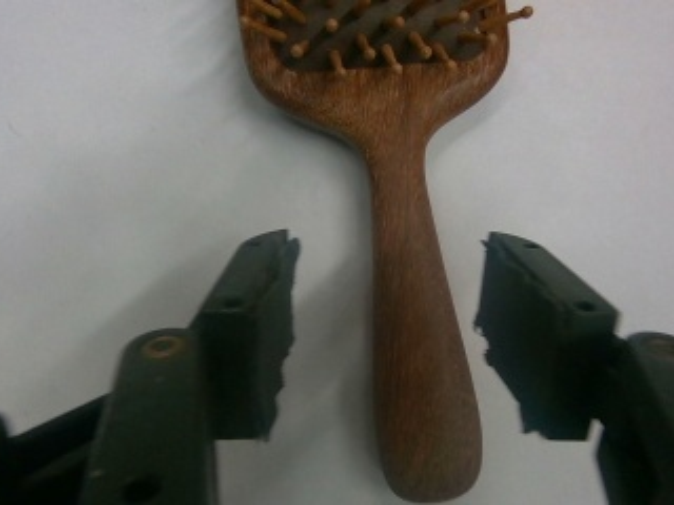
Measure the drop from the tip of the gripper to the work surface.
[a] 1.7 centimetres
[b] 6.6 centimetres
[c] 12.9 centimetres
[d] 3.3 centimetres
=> [d] 3.3 centimetres
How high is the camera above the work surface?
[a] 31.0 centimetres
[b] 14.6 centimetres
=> [b] 14.6 centimetres
